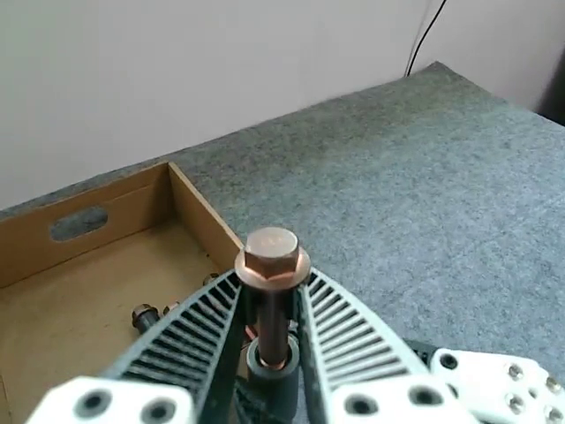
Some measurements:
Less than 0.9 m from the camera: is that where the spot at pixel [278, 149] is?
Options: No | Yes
Yes
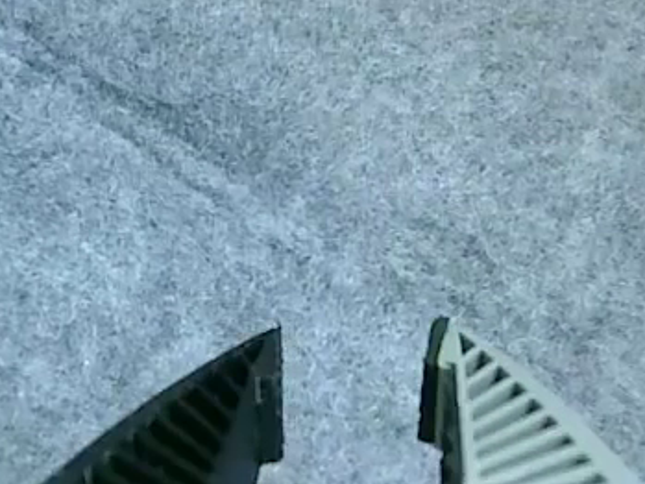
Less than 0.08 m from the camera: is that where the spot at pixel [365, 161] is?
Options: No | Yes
No
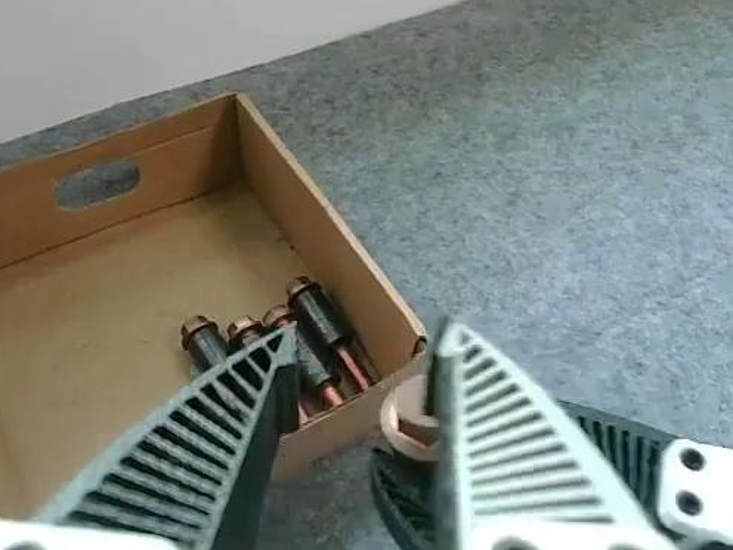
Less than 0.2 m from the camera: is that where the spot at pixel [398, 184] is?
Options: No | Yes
No
